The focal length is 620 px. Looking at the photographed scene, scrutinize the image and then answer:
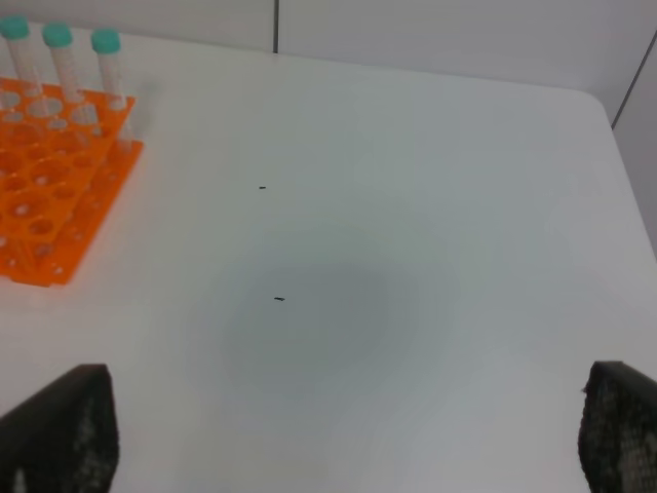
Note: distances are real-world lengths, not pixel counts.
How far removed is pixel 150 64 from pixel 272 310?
344 millimetres

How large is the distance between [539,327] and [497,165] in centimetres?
18.9

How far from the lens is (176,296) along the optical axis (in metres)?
0.467

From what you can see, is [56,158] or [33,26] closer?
[56,158]

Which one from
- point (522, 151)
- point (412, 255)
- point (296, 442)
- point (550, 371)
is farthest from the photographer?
point (522, 151)

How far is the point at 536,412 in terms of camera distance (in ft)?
1.413

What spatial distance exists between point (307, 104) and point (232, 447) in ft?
1.224

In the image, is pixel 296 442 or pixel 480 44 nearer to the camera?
pixel 296 442

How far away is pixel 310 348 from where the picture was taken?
1.468ft

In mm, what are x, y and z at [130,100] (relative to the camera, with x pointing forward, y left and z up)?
(539, 171, 126)

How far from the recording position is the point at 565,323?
1.594ft

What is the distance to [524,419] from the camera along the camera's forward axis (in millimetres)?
426

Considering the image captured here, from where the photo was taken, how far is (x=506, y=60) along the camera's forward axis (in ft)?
2.243

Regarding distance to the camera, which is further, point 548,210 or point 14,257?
point 548,210

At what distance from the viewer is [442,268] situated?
0.511 metres

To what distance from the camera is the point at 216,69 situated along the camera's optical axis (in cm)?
67.0

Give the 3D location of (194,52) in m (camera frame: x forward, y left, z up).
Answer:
(0.687, 0.149, 0.212)

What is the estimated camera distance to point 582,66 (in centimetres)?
68.2

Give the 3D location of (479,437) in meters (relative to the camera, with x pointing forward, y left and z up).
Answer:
(0.414, -0.098, -0.125)

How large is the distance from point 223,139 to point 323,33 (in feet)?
0.590

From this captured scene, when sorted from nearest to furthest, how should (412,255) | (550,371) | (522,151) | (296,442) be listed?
(296,442) < (550,371) < (412,255) < (522,151)

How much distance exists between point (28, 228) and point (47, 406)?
1.240ft

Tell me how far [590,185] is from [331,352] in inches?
12.64
